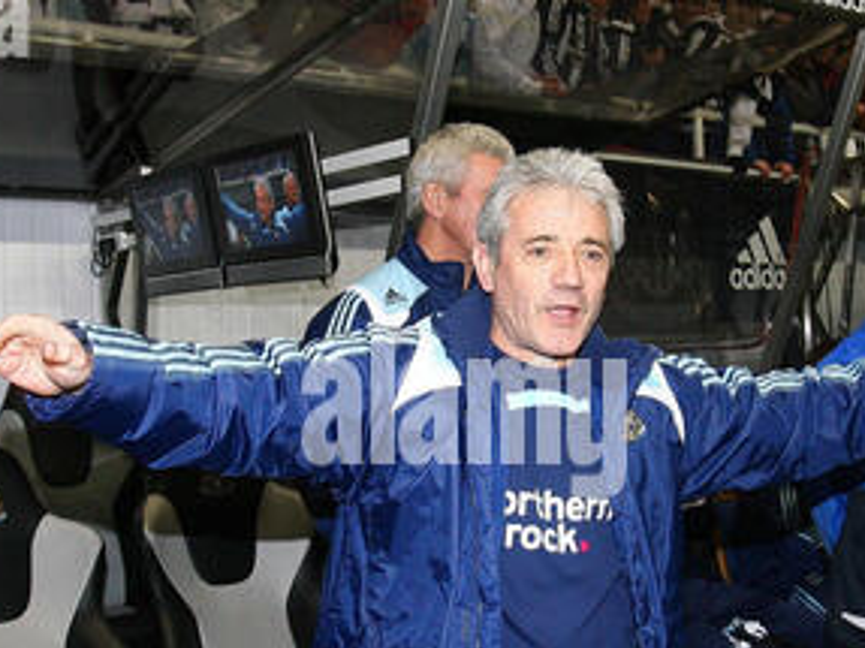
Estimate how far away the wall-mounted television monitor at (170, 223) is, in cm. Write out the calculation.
Opposite edges: (161, 171), (187, 292)
Real size ≈ 34.2 cm
Size in the image = √((187 - 161)² + (292 - 171)²) = 124 px
Focal length ≈ 1190 px
Depth = focal length · real size / size in the image = 1190 · 34.2 / 124 = 328.2 cm
